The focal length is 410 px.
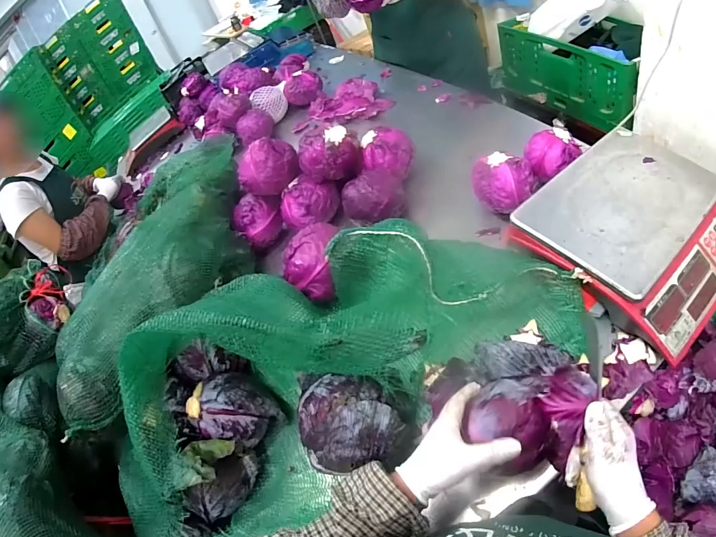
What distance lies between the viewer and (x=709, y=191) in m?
0.43

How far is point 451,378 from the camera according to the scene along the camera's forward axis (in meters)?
0.49

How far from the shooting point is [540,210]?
530 millimetres

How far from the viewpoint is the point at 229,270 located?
0.74 meters

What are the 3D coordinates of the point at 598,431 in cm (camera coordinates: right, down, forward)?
(21.2, 14.8, 30.1)

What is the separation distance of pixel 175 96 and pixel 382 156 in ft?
4.83

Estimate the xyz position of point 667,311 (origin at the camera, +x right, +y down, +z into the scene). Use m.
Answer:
(0.387, 0.049, 0.405)

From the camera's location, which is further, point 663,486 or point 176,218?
point 176,218

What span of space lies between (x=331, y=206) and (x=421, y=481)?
54.9cm

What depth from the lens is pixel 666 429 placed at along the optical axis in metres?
0.40

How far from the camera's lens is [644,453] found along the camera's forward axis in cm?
40.4

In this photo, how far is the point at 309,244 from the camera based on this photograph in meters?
0.64

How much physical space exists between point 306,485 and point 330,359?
0.678 feet

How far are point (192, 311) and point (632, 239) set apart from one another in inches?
21.44

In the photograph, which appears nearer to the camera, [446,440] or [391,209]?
[446,440]

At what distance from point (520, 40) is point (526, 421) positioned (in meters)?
1.41

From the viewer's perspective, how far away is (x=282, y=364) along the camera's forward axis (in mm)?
537

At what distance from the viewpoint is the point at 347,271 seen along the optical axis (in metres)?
0.60

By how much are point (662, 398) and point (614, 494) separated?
9.03 inches

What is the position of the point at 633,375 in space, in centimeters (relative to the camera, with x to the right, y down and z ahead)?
(34.3, 13.4, 41.6)

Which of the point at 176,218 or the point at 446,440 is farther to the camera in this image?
the point at 176,218
